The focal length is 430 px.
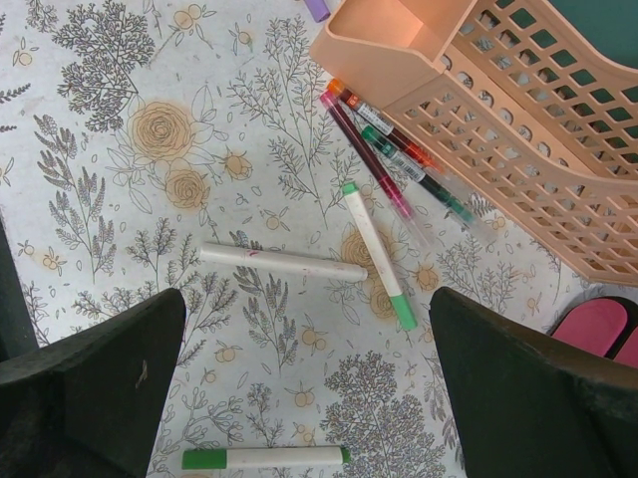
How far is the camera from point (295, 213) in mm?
317

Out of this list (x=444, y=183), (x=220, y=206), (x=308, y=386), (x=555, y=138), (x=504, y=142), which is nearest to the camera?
(x=504, y=142)

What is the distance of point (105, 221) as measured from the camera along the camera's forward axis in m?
0.279

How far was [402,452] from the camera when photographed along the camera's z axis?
347 mm

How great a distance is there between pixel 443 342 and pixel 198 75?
0.247 meters

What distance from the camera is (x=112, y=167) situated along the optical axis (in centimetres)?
28.0

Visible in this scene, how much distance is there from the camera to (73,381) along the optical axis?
0.078 meters

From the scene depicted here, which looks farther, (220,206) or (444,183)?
(444,183)

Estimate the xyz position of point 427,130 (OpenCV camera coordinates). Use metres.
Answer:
(0.080, -0.080, 0.322)

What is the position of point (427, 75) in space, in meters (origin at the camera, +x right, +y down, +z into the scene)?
(0.064, -0.097, 0.256)

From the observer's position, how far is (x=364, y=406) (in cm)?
33.7

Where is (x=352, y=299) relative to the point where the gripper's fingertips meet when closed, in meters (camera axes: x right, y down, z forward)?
(0.030, 0.026, 0.182)

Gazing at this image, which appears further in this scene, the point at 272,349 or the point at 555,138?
the point at 555,138

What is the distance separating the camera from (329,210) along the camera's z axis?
324mm

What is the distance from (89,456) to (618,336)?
36.7 centimetres

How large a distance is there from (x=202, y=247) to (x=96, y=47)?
14.7cm

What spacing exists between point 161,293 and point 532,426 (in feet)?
0.342

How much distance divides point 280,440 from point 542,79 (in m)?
0.336

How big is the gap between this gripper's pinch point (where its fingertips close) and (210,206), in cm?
17.1

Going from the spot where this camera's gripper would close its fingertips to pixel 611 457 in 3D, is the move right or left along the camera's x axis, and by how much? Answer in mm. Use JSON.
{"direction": "right", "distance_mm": 46}

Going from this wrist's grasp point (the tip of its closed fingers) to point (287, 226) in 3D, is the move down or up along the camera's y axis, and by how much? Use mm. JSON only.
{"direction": "up", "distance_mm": 29}

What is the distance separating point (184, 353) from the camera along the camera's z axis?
0.296 meters

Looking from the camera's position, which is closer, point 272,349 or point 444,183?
point 272,349

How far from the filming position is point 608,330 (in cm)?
33.7

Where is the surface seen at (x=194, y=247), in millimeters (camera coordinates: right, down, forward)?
(-86, 6, 297)

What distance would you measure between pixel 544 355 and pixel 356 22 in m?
0.298

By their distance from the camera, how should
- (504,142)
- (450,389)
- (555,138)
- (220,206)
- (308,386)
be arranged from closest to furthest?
(450,389), (504,142), (220,206), (308,386), (555,138)
